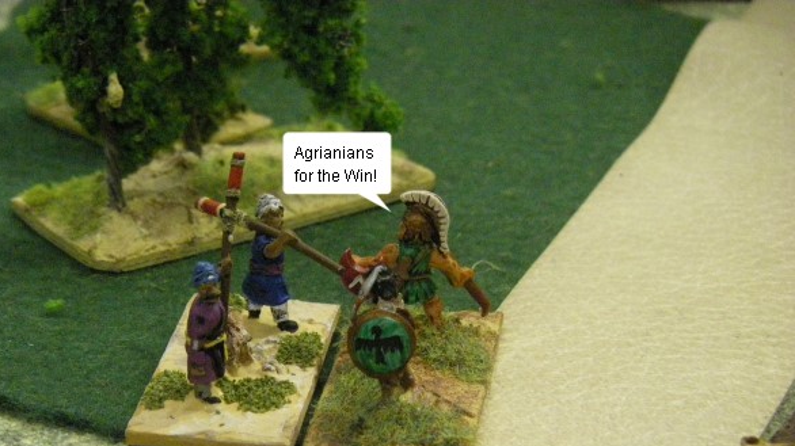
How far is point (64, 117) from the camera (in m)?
0.367
